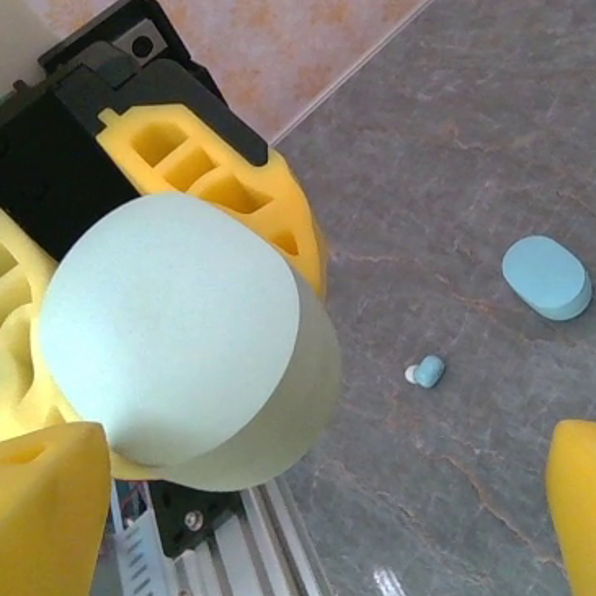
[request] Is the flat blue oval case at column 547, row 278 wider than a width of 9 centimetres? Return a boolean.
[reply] False
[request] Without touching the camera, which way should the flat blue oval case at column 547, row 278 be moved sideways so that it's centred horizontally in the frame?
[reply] Left.
